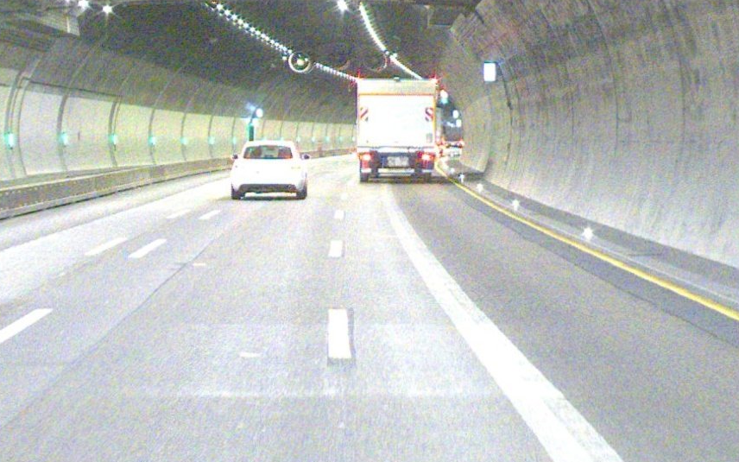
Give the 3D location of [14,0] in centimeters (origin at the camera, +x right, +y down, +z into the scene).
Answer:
(-892, -576, 7441)

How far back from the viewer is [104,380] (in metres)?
18.3

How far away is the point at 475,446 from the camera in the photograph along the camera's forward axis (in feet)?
47.9

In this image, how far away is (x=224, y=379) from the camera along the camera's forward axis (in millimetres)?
18376

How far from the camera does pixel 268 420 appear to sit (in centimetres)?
1578

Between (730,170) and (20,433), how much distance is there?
76.5 ft

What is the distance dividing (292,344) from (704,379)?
13.5 feet

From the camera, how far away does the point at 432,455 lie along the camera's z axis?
46.6ft

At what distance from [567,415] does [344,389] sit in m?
2.00

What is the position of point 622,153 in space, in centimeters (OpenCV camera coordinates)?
(457, -139, 5324)

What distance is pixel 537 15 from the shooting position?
69.9m

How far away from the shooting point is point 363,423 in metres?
15.7

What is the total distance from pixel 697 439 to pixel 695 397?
2350 millimetres

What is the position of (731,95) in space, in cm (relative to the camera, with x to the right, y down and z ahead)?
(464, -173, 3780)

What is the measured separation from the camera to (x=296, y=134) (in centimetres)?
7281

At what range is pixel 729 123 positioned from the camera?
124ft
